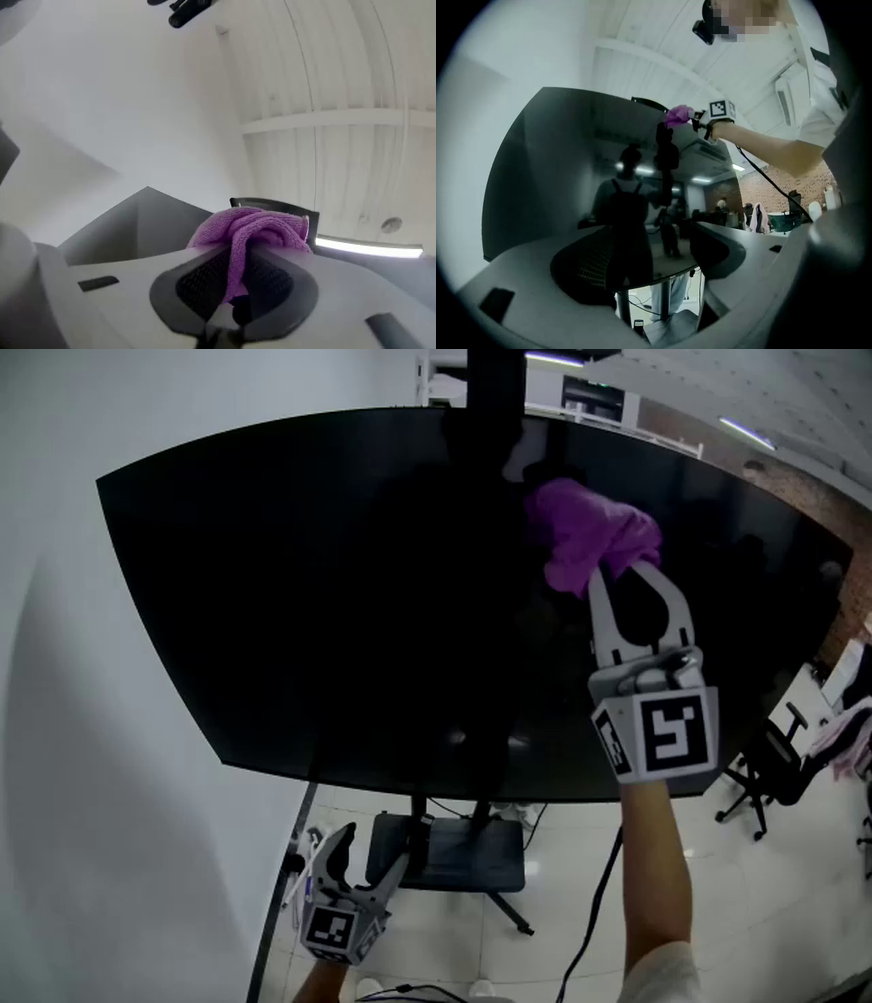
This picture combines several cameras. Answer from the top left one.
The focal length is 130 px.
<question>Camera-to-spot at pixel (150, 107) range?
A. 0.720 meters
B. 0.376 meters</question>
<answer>A</answer>
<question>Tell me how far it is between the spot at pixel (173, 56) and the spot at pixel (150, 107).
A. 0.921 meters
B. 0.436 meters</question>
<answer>B</answer>
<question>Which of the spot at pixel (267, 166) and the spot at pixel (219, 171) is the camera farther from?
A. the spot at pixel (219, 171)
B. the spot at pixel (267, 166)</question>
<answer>B</answer>
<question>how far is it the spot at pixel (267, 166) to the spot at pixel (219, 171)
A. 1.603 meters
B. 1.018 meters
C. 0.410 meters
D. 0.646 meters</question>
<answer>D</answer>
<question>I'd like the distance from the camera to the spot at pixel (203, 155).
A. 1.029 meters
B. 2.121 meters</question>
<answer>A</answer>
